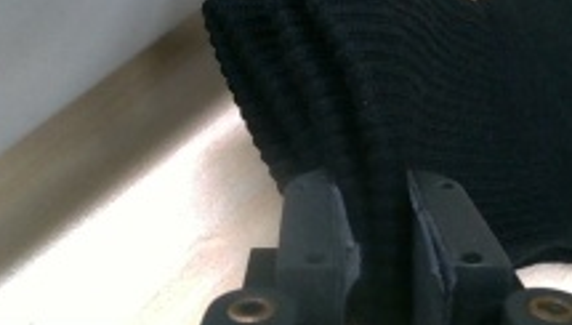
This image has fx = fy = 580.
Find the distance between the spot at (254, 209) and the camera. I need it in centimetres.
16.5
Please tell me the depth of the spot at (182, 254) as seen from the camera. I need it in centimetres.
15.8
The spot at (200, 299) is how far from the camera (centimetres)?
15.7
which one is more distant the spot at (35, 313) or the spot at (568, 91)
spot at (568, 91)
